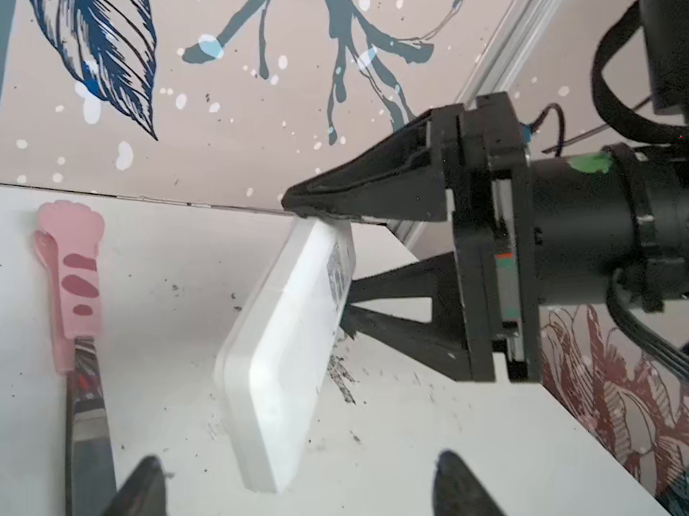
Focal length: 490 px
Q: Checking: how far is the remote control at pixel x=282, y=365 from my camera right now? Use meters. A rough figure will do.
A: about 0.15 meters
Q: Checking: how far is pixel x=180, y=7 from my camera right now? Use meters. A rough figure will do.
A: about 0.41 meters
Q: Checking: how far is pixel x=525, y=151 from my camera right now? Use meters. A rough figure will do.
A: about 0.17 meters
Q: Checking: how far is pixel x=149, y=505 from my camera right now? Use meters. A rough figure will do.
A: about 0.09 meters
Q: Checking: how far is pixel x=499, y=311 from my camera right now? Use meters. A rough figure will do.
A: about 0.20 meters
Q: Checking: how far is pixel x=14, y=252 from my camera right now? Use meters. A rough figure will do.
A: about 0.32 meters
